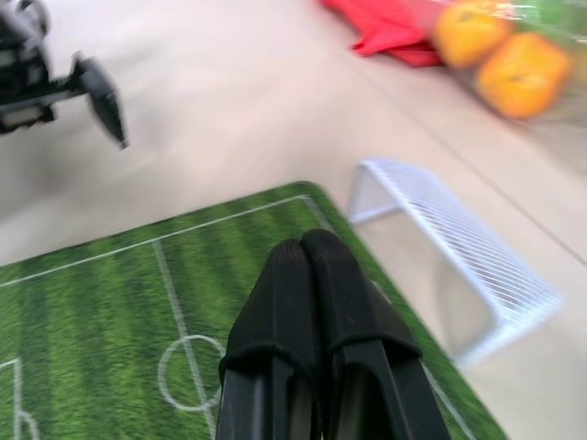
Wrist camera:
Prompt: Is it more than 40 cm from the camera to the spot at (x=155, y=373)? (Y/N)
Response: N.

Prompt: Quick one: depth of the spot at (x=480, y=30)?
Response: About 35.4 cm.

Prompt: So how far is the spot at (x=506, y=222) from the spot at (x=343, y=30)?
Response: About 34.4 cm.

